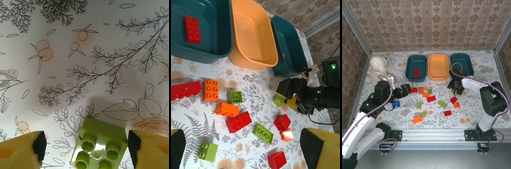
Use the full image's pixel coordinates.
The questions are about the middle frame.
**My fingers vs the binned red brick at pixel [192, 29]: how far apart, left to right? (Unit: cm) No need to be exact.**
12 cm left

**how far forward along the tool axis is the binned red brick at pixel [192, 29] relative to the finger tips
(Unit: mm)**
291 mm

